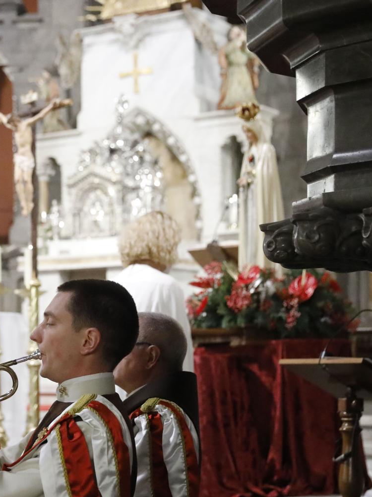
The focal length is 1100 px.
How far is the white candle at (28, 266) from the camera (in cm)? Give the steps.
Edges: (27, 245), (28, 287)
True size ≈ 26.2 cm
Size in pixels = sqrt((28 - 27)^2 + (287 - 245)^2) = 42 px
Distance from the camera = focal length * true size / size in pixels = 1100 * 26.2 / 42 = 686.2 cm
